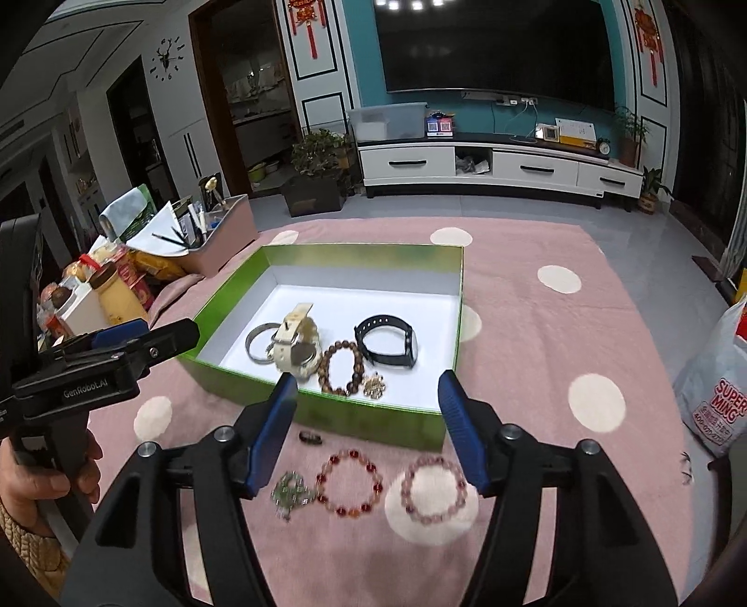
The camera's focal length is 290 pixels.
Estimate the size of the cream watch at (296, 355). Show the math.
Real size ≈ 6.8 cm
Endpoints: (288, 313), (302, 379)
Apparent size = √((302 - 288)² + (379 - 313)²) = 67 px
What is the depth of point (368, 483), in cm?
19.9
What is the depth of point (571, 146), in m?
1.349
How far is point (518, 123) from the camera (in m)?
1.497
